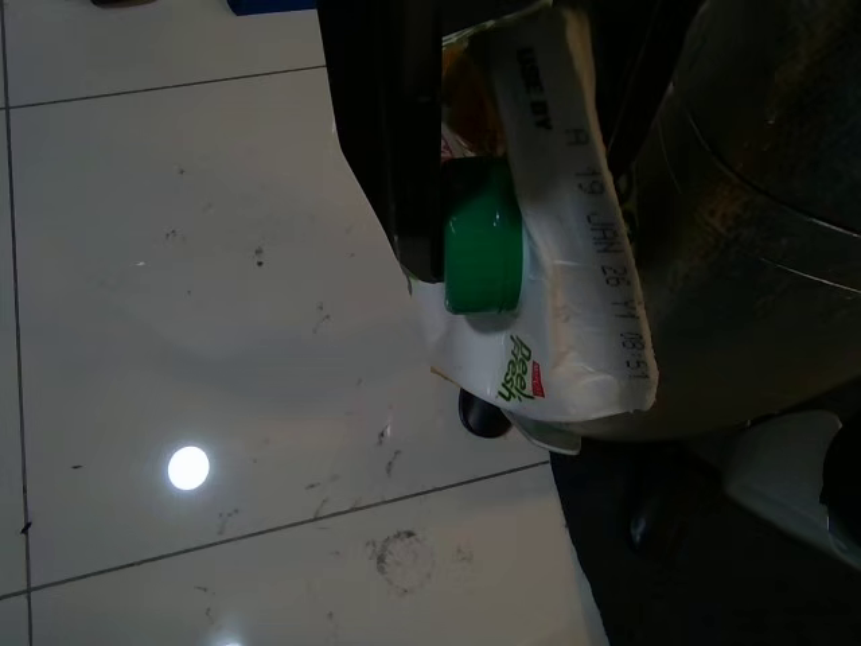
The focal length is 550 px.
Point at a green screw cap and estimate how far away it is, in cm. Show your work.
Pixel: (479, 256)
Edges: (482, 158), (482, 312)
Apparent span = 312 − 158 = 154 px
Real span ≈ 2.5 cm
Depth = focal length × real span / apparent span = 550 × 2.5 / 154 = 8.9 cm
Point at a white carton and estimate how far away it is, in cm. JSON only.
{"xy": [565, 308], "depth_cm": 8.5}
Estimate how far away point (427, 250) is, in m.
0.089
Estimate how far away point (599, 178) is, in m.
0.073
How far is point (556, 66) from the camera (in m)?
0.068
